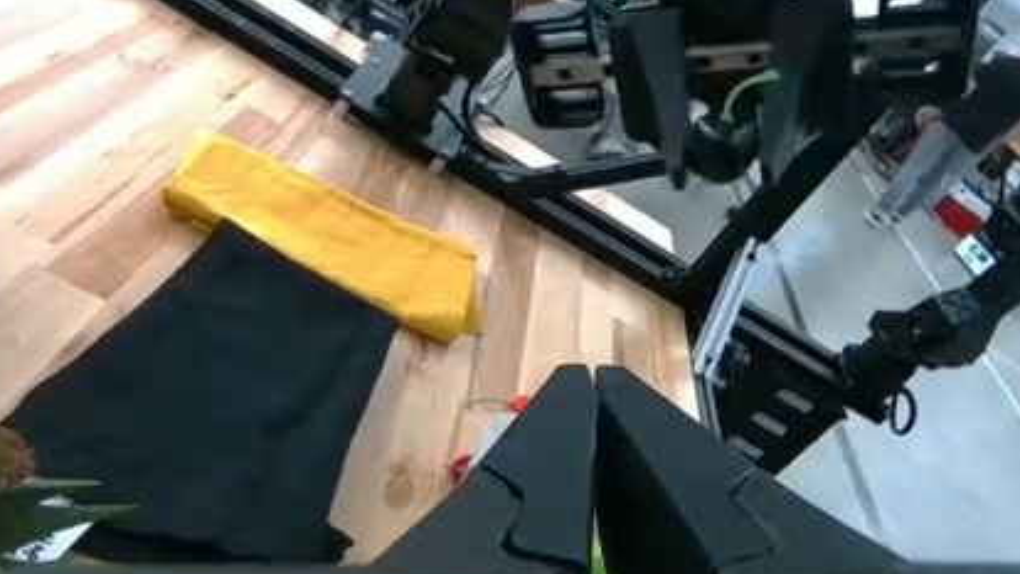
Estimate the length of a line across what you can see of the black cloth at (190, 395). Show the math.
True span ≈ 15.3 cm
Edge pixels: (65, 367), (354, 433)
Span in the image = sqrt((354 - 65)^2 + (433 - 367)^2) = 296 px
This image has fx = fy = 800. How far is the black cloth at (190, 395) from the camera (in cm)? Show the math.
Depth = focal length * true span / span in the image = 800 * 15.3 / 296 = 41.4 cm
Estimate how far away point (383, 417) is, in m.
0.51
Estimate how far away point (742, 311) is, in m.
0.90
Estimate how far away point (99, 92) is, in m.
0.59
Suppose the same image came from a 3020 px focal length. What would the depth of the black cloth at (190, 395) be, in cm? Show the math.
Depth = focal length * true span / span in the image = 3020 * 15.3 / 296 = 156.1 cm
